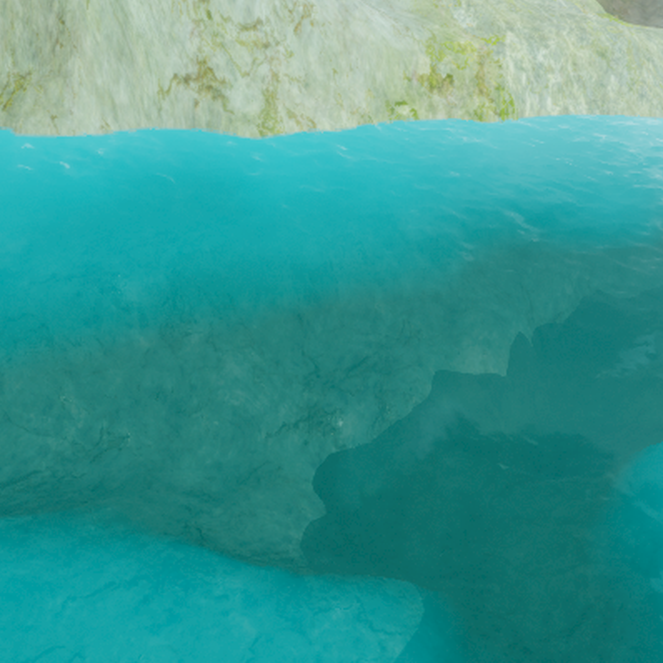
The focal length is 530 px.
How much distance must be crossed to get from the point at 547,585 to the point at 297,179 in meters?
16.3

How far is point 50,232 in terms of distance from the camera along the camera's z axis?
1944 cm

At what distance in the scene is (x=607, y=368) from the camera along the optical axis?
2299 cm

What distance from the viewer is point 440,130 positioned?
24.7 metres

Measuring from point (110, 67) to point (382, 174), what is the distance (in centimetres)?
1062

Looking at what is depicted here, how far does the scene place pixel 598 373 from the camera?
23.1 meters

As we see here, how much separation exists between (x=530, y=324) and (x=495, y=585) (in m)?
13.2

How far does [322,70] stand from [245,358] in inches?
513

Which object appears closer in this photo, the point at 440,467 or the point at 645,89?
the point at 440,467

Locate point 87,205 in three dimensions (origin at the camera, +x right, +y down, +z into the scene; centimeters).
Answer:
(-852, -453, 2023)

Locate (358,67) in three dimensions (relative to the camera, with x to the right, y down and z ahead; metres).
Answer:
(1.33, -11.77, 23.39)

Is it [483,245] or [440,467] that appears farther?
[483,245]

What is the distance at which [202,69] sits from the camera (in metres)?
21.1

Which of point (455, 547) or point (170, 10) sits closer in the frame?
point (455, 547)

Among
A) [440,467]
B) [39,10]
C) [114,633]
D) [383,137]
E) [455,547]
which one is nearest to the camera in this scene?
[114,633]

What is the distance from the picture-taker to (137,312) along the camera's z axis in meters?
18.6

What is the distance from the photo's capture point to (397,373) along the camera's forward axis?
19.4 metres

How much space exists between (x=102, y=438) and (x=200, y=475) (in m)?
3.17

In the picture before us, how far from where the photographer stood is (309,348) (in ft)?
66.7

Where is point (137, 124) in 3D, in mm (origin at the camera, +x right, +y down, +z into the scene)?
(-7147, -7866, 21034)

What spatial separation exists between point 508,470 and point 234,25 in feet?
65.2

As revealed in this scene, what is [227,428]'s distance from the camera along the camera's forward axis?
18.4 m

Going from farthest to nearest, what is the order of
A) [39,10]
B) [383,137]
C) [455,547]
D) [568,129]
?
[568,129] > [383,137] > [39,10] > [455,547]
